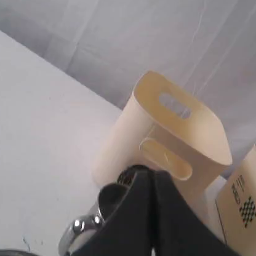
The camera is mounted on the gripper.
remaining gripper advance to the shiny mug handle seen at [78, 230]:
13.2 cm
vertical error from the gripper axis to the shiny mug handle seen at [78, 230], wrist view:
down 13.6 cm
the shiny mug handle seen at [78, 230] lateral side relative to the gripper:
left
